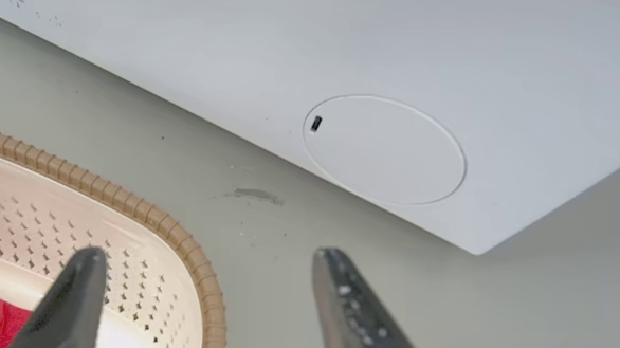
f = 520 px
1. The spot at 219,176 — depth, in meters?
0.452
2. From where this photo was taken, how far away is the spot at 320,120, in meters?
0.402
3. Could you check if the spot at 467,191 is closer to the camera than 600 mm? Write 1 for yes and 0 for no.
1
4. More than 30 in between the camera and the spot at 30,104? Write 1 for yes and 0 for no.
0
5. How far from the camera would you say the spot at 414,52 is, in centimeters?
32.6
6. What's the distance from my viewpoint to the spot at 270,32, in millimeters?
356
